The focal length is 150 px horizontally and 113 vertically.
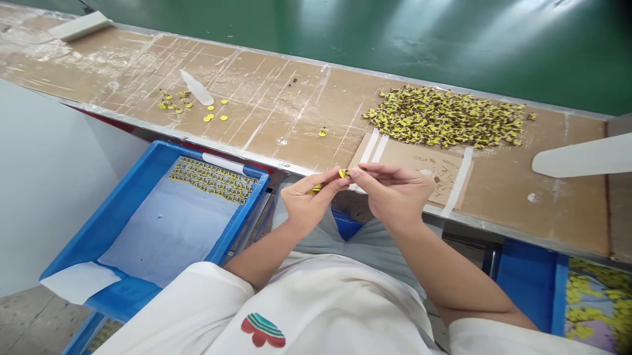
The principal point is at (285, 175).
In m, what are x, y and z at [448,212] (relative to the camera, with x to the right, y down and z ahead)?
(0.336, 0.100, 0.319)

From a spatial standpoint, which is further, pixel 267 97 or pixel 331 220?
pixel 331 220

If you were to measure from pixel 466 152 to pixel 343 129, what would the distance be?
284 mm

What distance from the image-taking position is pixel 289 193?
0.22 m

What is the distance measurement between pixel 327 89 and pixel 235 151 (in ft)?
1.08

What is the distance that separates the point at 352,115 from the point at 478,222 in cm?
40.4

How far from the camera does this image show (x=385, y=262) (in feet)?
1.24

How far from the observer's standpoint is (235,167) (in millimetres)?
489

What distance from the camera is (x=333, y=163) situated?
35.4cm

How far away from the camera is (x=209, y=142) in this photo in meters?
0.39

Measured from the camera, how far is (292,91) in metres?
0.42

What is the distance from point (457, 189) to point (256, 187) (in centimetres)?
47.3

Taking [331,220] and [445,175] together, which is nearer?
[445,175]

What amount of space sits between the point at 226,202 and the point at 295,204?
431 millimetres

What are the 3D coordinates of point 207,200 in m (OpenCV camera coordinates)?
(-0.294, 0.122, 0.583)

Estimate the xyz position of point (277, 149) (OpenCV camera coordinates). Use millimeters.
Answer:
(-21, -88, 375)

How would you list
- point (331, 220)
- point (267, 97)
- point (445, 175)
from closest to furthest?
point (445, 175), point (267, 97), point (331, 220)

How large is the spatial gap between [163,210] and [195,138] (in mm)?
418

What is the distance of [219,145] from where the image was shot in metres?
0.39

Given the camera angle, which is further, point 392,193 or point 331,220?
point 331,220

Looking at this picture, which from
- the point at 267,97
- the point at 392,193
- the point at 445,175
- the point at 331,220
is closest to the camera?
the point at 392,193

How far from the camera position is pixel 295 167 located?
36.2 centimetres

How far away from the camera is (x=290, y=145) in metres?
0.38
